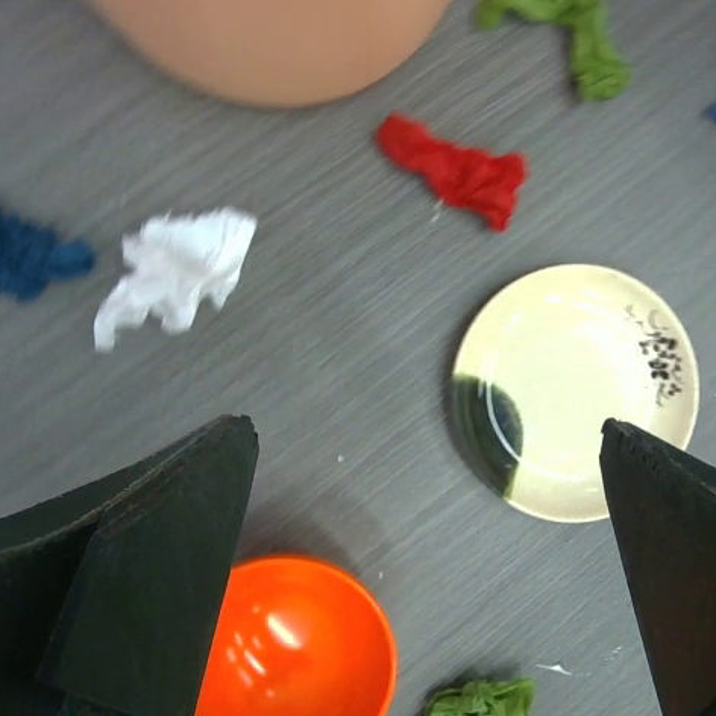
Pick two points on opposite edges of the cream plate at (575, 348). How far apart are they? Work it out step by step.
Actual size ≈ 14.9 cm
Opposite edges: (478, 472), (665, 303)
Size in the image = sqrt((665 - 478)^2 + (472 - 303)^2) = 252 px
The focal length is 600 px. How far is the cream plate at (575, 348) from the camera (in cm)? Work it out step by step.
Depth = focal length * actual size / size in the image = 600 * 14.9 / 252 = 35.5 cm
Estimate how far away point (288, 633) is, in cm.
31.5
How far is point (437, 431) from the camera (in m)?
0.352
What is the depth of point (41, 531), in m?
0.077
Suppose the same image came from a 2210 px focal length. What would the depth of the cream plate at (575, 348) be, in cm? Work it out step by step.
Depth = focal length * actual size / size in the image = 2210 * 14.9 / 252 = 130.7 cm
